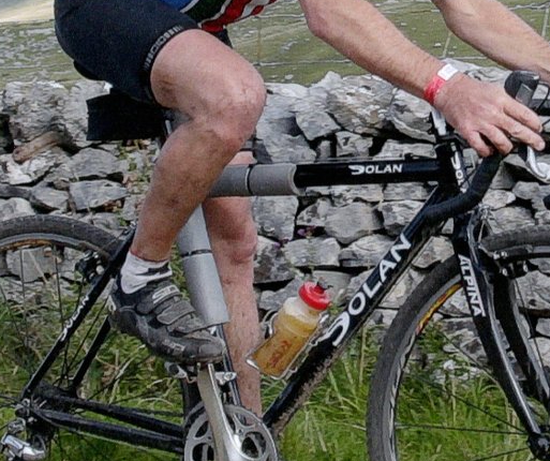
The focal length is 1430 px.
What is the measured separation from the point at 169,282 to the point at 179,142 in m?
0.51

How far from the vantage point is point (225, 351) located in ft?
12.7

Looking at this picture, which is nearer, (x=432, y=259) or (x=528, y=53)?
(x=528, y=53)

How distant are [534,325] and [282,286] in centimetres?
217

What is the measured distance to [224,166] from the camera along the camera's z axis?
364cm

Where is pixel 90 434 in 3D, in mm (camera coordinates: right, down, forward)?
(-543, 602, 4323)

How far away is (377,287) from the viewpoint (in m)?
3.71

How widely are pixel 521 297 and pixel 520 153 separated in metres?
0.80

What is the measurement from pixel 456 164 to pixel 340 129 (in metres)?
2.41

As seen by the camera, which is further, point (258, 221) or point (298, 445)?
point (258, 221)

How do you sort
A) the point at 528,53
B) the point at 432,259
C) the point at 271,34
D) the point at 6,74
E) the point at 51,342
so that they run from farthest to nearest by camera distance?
the point at 271,34, the point at 6,74, the point at 432,259, the point at 51,342, the point at 528,53

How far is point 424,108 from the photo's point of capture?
223 inches

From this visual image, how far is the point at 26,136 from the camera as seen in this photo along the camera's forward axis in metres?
6.59

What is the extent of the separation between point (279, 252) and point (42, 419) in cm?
187

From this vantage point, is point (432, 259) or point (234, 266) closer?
point (234, 266)

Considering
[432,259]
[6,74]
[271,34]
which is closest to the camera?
[432,259]

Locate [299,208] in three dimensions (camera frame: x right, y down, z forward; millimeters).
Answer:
(105, -93, 6063)

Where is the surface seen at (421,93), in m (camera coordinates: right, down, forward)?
(0.33, -0.31, 3.21)

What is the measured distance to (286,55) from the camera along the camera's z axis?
97.2 ft

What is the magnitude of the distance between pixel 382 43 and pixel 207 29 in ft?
2.95

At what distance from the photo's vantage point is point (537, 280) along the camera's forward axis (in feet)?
17.4

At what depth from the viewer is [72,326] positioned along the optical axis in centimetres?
430

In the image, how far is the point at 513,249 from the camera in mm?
3526
